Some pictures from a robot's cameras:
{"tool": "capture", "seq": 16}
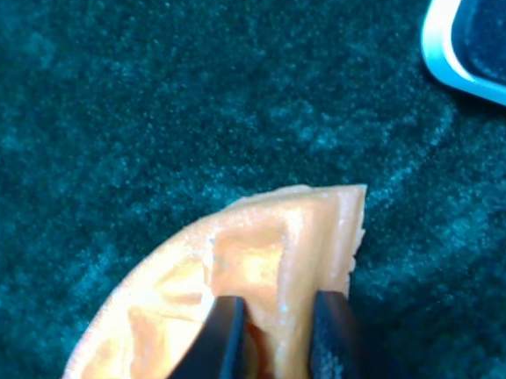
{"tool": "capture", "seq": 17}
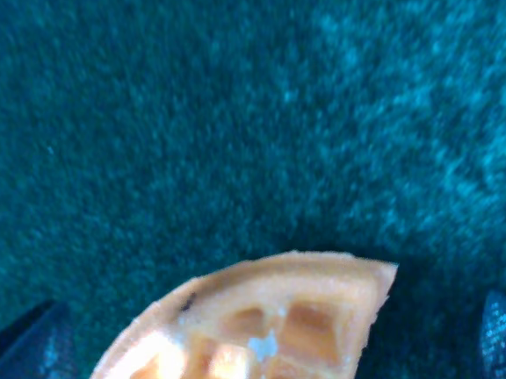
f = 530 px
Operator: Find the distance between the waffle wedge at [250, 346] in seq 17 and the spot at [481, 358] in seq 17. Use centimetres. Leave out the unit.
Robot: 8.7
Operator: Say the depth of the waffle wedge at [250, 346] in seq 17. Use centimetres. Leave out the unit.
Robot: 15.0
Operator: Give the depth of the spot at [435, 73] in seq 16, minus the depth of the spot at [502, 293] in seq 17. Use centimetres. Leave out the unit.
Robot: -2.4
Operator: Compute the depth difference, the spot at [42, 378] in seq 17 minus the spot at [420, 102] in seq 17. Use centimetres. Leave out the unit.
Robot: -6.8
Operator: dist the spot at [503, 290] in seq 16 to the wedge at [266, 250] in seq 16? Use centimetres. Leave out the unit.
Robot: 10.4
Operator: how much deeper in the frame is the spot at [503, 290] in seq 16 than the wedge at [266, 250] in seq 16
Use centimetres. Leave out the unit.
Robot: 6.0
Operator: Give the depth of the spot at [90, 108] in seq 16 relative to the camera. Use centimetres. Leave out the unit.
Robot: 16.2
